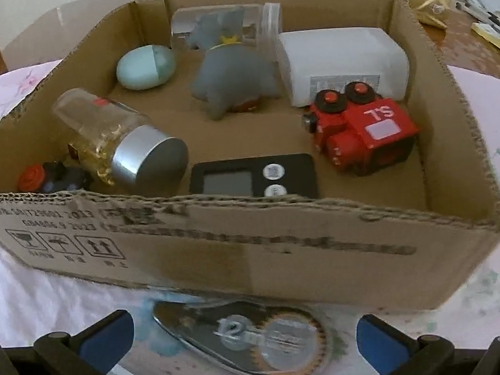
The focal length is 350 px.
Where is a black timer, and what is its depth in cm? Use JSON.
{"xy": [272, 175], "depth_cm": 18.3}
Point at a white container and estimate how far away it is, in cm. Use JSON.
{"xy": [316, 59], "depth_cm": 19.9}
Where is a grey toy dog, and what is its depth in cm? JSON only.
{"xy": [233, 78], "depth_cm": 20.7}
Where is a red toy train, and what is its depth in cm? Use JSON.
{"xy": [363, 131], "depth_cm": 17.0}
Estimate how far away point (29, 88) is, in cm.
31.1
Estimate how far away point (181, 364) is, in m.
0.159
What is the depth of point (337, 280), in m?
0.137
